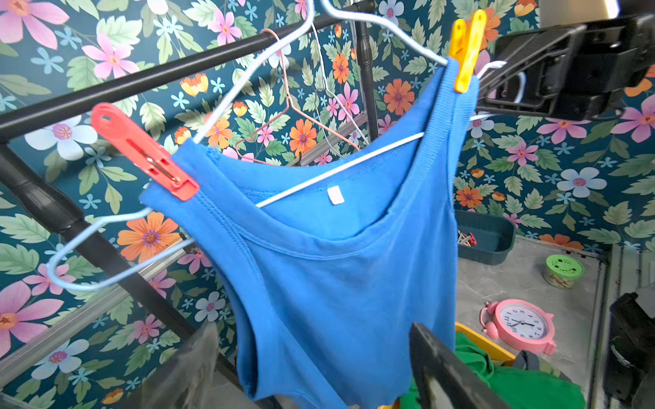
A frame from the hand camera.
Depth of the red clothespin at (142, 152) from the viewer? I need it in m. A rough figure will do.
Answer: 0.13
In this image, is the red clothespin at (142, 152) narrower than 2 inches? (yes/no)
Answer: Yes
